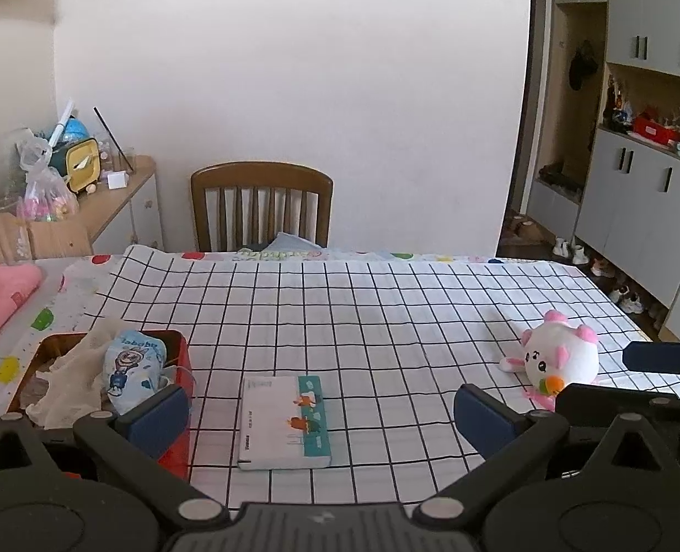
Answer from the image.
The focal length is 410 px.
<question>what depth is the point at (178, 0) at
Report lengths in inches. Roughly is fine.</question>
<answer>The camera is 39 inches from the point at (178, 0).</answer>
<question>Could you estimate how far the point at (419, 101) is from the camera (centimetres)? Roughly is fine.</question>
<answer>Roughly 129 centimetres from the viewpoint.</answer>
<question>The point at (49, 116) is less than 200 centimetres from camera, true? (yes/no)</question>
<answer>yes</answer>
